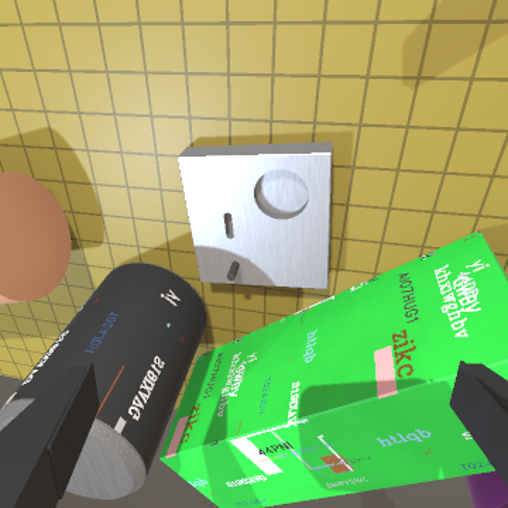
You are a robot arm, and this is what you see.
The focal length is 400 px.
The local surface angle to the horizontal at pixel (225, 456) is 0 deg.
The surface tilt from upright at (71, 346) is 0 deg.
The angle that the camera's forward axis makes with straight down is 35 deg.
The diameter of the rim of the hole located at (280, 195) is 2.6 cm.
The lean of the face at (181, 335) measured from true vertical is 0 deg.
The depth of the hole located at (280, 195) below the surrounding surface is 0.6 cm.
